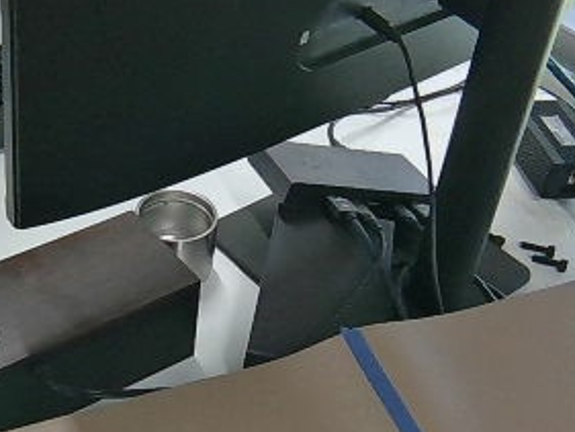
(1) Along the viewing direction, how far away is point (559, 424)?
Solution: Roughly 47.7cm.
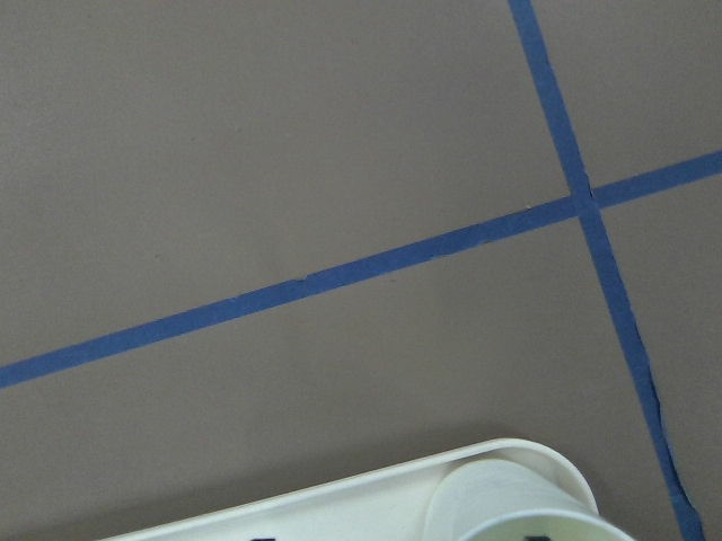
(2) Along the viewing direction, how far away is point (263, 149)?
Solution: Roughly 24.8cm.
